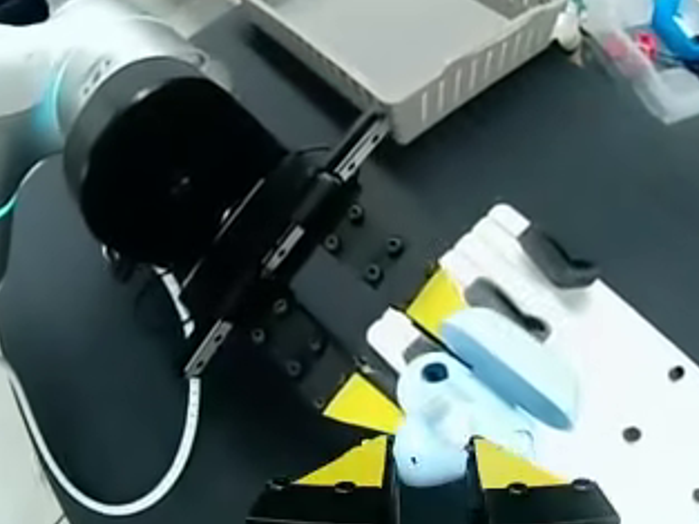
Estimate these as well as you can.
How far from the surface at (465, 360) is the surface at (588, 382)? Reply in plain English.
Straight line: 0.23 m.
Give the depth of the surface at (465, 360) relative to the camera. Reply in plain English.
Roughly 0.14 m.
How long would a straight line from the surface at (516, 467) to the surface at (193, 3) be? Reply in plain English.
About 2.39 m, straight-line.
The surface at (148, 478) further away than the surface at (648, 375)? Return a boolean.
true
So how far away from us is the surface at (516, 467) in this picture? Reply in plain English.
The surface at (516, 467) sits about 0.10 m away.
